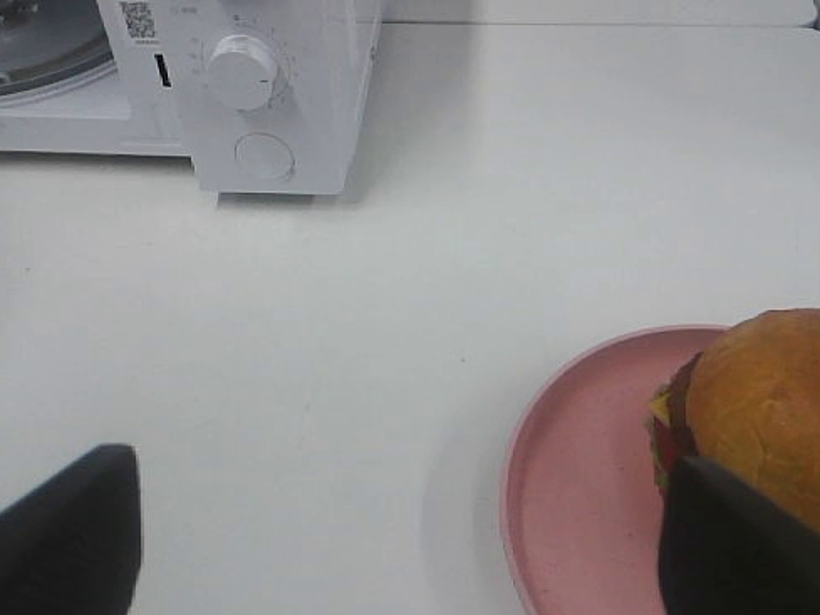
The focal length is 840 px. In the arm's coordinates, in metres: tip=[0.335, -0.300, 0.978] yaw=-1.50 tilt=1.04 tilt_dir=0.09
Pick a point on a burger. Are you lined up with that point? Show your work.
Burger: pixel (815, 428)
Going straight down, the gripper lands: below the image
Error right in the image ≈ 0.142 m
Error up in the image ≈ 0.095 m
Image right, in the arm's axes = (cos(yaw), sin(yaw)) = (cos(-1.50), sin(-1.50)) = (0.071, -0.997)
Image up, in the arm's axes = (-sin(yaw), cos(yaw)) = (0.997, 0.071)
Move = error right × image right + error up × image up = 0.142 × (0.071, -0.997) + 0.095 × (0.997, 0.071) = (0.105, -0.135) m
New position = tip + move = (0.335, -0.300) + (0.105, -0.135) = (0.440, -0.435) m
Length of the move = √(0.105² + (-0.135)²) = 0.171 m
Lined up (within 0.02 m)? 0.171 ≥ 0.02, so no
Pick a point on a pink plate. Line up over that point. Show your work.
Pink plate: pixel (577, 508)
Going straight down, the gripper lands: below the image
Error right in the image ≈ 0.074 m
Error up in the image ≈ 0.105 m
Image right, in the arm's axes = (cos(yaw), sin(yaw)) = (cos(-1.50), sin(-1.50)) = (0.071, -0.997)
Image up, in the arm's axes = (-sin(yaw), cos(yaw)) = (0.997, 0.071)
Move = error right × image right + error up × image up = 0.074 × (0.071, -0.997) + 0.105 × (0.997, 0.071) = (0.110, -0.066) m
New position = tip + move = (0.335, -0.300) + (0.110, -0.066) = (0.445, -0.366) m
Length of the move = √(0.110² + (-0.066)²) = 0.128 m
Lined up before moving (within 0.02 m)? 0.128 ≥ 0.02, so no
